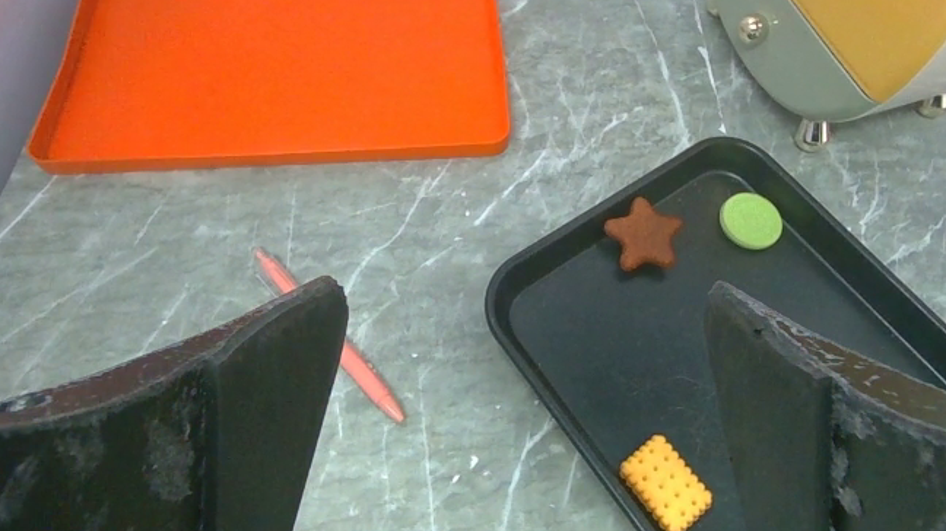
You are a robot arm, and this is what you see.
Prompt: For a narrow frame that holds only half the photo, left or right, which half should go in so the round cookie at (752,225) is included?
Response: Right.

Prompt: If the round cookie had to be moved to sit on the centre marker, should it go left or right?
Response: Left.

